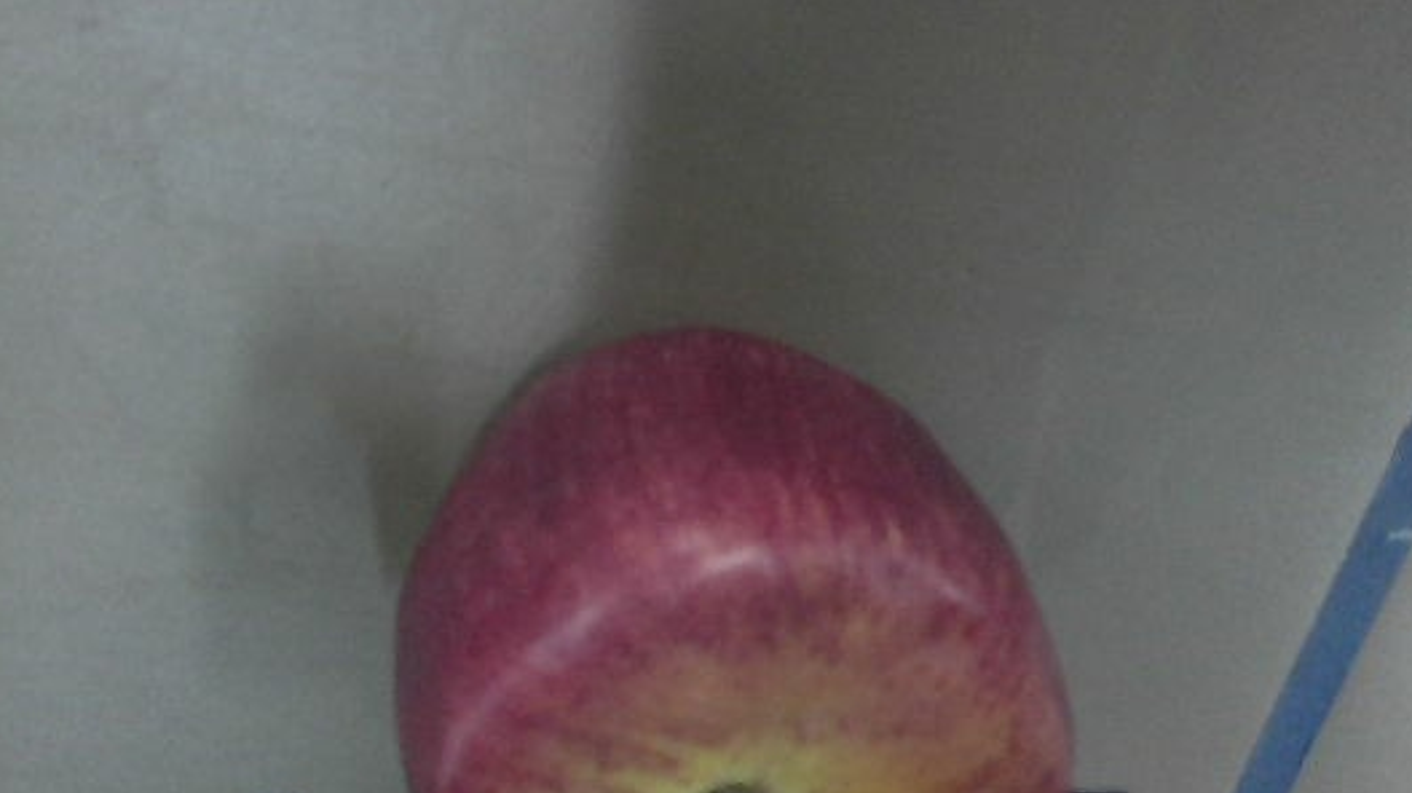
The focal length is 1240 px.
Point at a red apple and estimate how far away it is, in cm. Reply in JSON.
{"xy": [735, 724], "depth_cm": 11.4}
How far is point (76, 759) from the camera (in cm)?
18.0
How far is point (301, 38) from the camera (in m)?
0.15
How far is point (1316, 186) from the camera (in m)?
0.17
